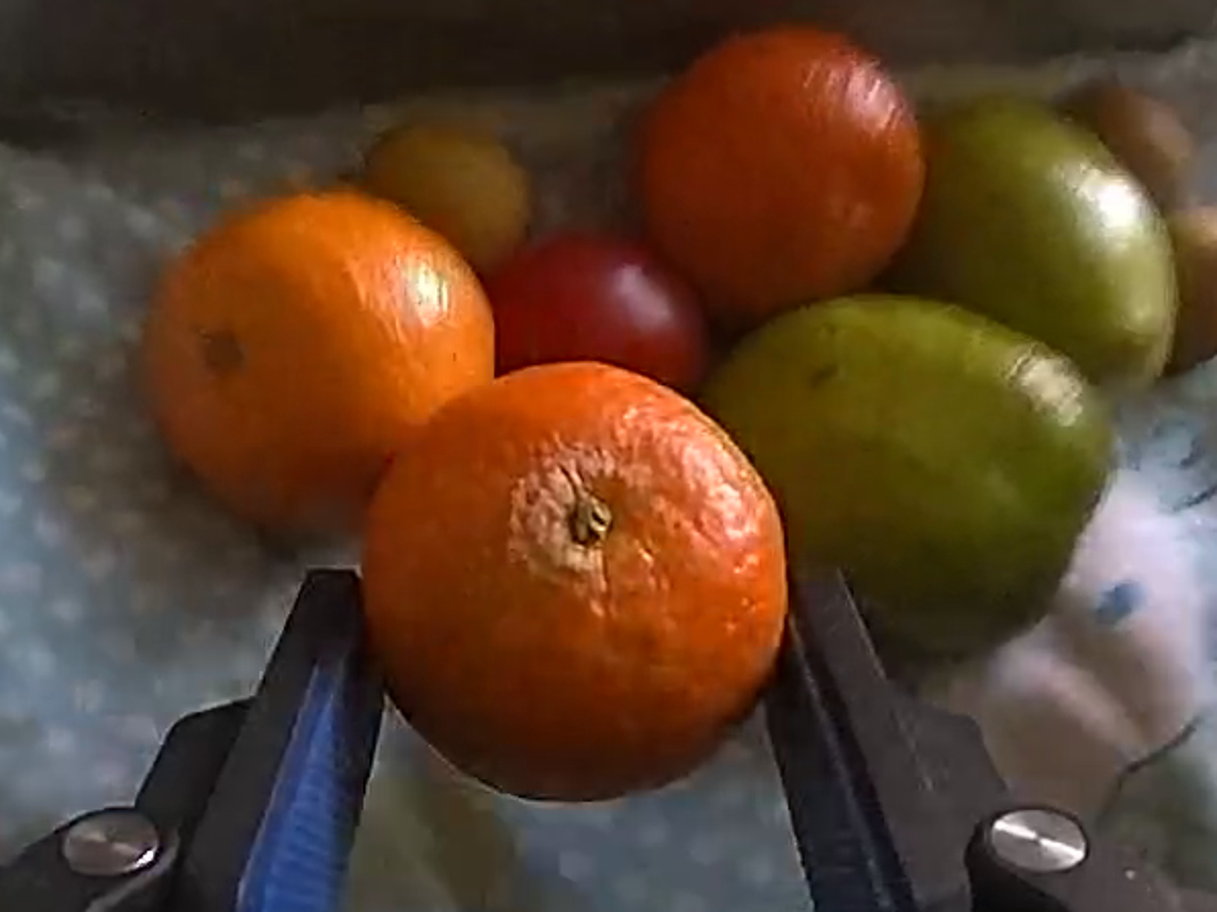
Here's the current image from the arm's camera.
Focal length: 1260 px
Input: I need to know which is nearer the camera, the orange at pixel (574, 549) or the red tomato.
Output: orange
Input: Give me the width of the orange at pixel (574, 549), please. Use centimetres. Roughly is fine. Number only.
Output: 4
